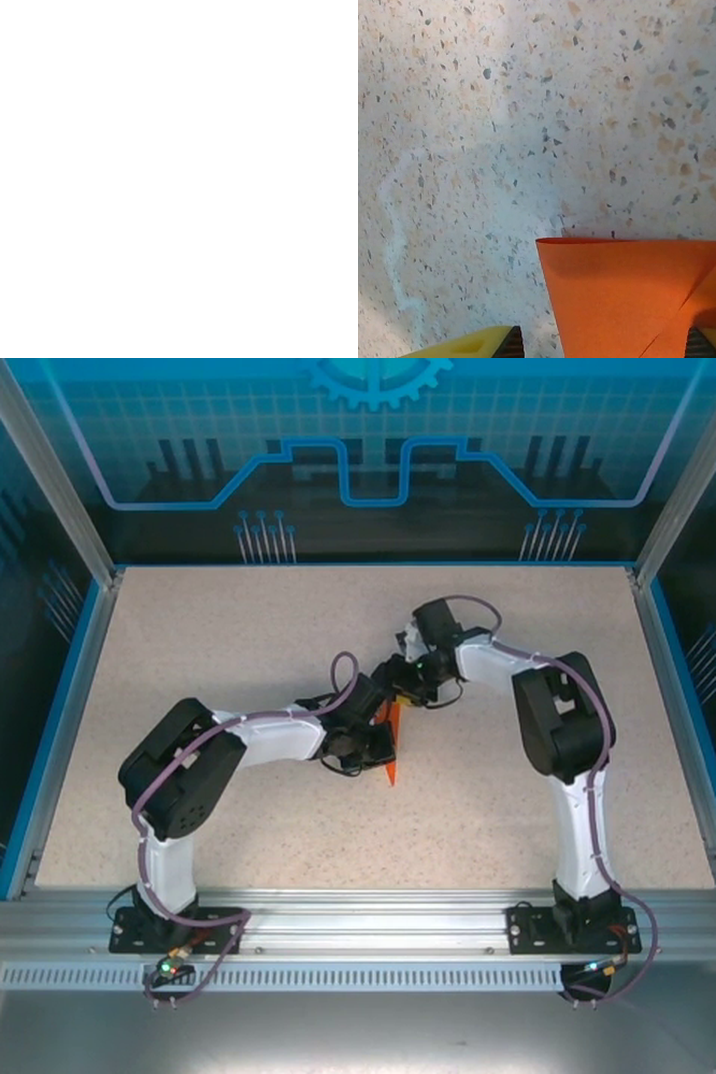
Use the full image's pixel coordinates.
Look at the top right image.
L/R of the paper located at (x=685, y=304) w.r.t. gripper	right
